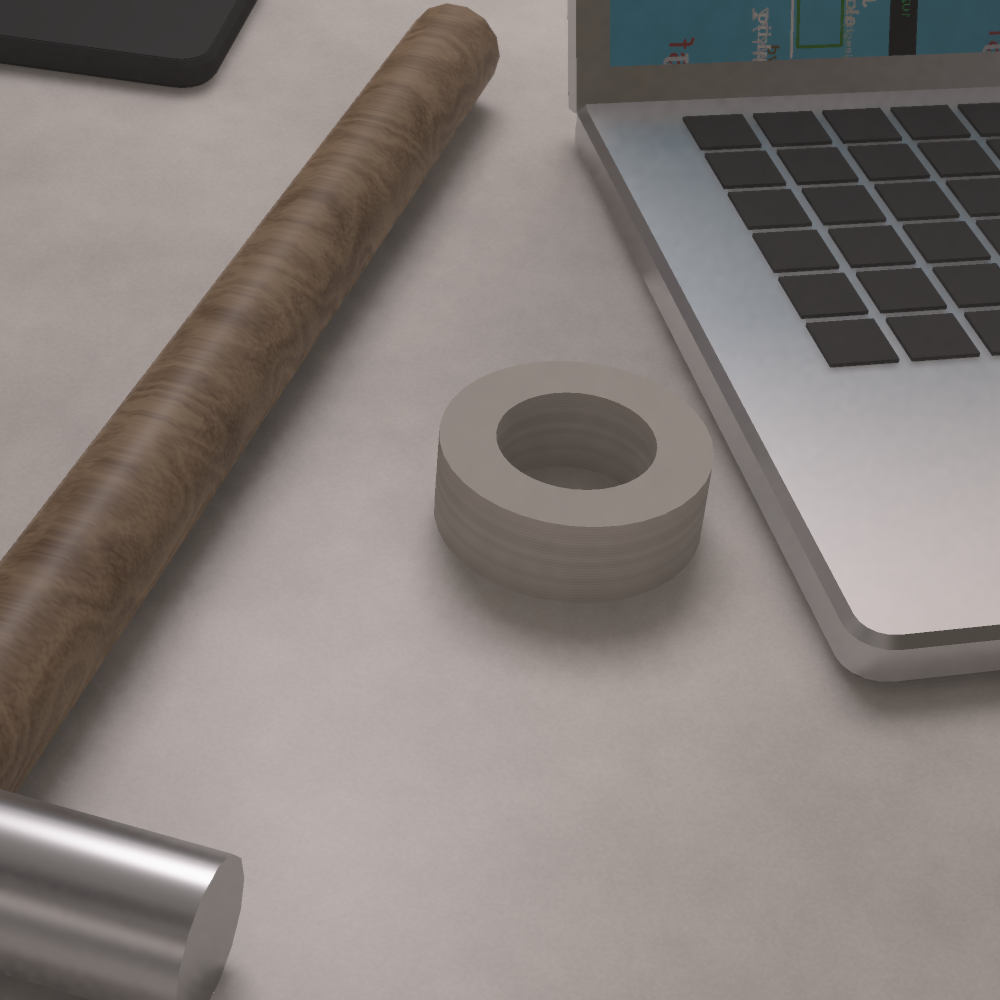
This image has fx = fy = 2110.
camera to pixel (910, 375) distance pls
456 mm
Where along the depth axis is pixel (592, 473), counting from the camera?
440 mm
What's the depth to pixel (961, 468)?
431 mm
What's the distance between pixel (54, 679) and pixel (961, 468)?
189 mm
